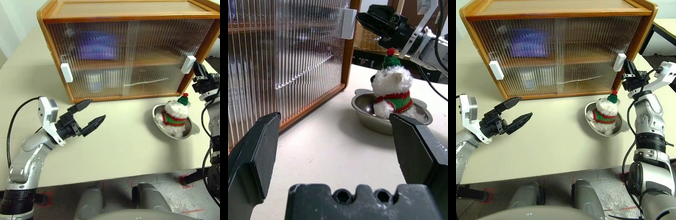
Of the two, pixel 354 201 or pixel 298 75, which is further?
pixel 298 75

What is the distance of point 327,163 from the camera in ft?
0.858

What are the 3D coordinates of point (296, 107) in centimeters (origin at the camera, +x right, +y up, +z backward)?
(-7.4, 0.3, -33.8)

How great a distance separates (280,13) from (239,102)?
4.88 inches

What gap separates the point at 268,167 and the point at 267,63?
19.6cm

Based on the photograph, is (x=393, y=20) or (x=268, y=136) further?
(x=393, y=20)

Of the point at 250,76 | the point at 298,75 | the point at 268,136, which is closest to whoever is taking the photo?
the point at 268,136

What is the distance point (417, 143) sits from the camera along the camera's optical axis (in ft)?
0.269

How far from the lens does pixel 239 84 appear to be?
0.213 meters

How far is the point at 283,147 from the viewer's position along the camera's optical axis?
0.271 m

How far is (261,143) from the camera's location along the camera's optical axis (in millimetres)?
73

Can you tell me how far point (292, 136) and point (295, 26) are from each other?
0.164 meters

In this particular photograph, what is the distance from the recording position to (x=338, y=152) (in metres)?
0.285

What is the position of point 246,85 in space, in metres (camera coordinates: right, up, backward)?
(-0.109, 0.029, -0.224)

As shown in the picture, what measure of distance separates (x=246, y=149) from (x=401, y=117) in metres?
0.074

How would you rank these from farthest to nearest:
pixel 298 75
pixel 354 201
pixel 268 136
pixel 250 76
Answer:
pixel 298 75 > pixel 250 76 > pixel 268 136 > pixel 354 201

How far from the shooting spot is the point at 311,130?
0.321m

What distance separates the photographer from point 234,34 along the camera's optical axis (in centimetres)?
19.4

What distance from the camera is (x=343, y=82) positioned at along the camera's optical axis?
1.695 ft

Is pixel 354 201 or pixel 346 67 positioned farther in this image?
pixel 346 67

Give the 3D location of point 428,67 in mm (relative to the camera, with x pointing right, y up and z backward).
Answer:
(177, 83, -394)

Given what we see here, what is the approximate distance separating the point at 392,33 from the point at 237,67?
300 millimetres
